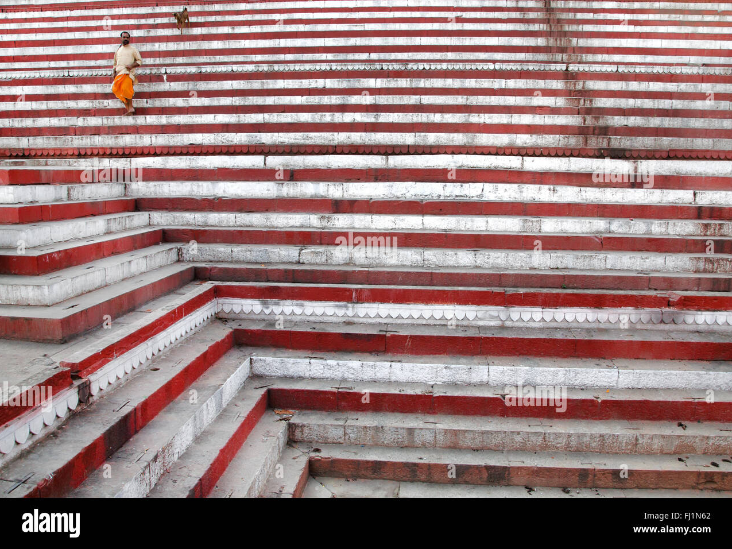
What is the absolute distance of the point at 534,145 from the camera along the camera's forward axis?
7.12 meters

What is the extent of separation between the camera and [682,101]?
7.70 metres

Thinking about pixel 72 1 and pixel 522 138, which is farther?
pixel 72 1

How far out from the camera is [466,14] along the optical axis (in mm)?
10140

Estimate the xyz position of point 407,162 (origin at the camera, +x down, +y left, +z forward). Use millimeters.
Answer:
(-1482, -553, 6789)

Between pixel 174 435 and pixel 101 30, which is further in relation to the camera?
pixel 101 30

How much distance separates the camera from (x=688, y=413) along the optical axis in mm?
4139

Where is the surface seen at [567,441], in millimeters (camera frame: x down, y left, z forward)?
(1296, -1566, 3995)

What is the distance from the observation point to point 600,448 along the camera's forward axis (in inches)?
157

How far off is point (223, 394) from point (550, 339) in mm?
2846

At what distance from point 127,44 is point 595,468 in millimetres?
7950

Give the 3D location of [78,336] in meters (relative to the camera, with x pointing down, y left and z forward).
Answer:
(0.43, 1.98, 3.53)

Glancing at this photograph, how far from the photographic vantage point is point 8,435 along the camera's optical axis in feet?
8.21

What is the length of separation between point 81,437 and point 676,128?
7986 millimetres

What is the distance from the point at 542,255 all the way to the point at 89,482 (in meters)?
4.46

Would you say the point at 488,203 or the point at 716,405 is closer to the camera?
the point at 716,405

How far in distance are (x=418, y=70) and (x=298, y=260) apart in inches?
180

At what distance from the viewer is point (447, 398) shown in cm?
423

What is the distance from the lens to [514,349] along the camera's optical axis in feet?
15.2

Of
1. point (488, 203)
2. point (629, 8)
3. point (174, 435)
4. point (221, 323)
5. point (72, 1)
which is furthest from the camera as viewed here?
point (72, 1)

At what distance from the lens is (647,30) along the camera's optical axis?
31.7 feet

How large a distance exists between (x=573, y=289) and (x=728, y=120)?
4545 millimetres

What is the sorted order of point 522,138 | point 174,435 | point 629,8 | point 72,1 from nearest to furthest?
point 174,435, point 522,138, point 629,8, point 72,1
